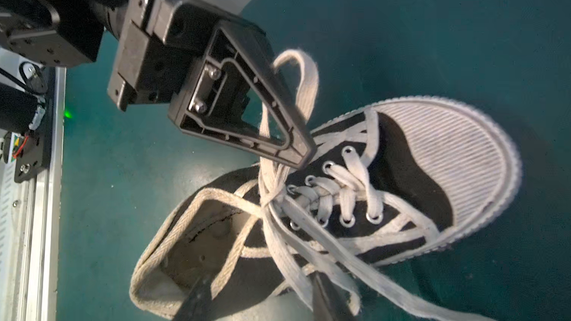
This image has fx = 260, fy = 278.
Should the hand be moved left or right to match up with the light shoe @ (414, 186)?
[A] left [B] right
[B] right
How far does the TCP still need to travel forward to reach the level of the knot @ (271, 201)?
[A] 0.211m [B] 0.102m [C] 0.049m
[C] 0.049m
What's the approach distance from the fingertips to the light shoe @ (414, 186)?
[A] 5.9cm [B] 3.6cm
[A] 5.9cm
